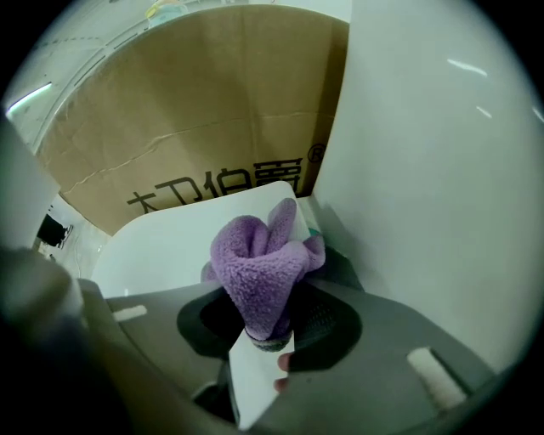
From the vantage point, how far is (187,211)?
0.619ft

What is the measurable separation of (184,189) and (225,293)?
19.6 centimetres

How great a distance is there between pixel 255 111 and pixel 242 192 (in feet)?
0.37

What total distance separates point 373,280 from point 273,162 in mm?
197

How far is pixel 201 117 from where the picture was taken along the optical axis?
117 millimetres

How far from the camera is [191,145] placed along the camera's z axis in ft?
0.46

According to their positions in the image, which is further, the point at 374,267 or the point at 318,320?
the point at 374,267

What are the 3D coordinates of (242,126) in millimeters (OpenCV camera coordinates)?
(-35, -105, 138)

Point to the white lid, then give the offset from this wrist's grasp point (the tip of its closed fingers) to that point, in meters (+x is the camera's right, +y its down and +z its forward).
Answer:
(171, 247), offset (-0.144, 0.001, 0.055)

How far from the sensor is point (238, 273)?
0.06 metres

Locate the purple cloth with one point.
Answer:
[264, 273]

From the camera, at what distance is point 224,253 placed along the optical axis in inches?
2.74

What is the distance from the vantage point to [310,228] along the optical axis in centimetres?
18.6

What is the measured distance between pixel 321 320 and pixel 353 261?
0.303ft

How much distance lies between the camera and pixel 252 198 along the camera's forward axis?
0.18m

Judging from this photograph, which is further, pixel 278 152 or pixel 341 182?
pixel 278 152

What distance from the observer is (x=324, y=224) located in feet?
0.60

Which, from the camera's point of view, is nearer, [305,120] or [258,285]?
[258,285]

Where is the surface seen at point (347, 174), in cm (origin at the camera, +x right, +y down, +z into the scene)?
(7.8, -3.8, 11.8)
